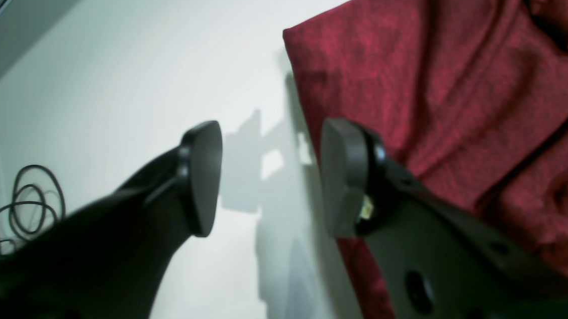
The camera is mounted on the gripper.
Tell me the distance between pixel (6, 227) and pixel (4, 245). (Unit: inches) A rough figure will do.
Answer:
1 inch
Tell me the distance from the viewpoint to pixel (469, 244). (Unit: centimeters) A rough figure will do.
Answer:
6 centimeters
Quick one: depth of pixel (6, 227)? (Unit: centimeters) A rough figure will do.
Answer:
36 centimeters
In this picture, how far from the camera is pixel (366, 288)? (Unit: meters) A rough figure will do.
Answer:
0.17 meters
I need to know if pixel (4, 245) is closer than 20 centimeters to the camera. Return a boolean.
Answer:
False
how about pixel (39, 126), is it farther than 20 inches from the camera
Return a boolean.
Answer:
False
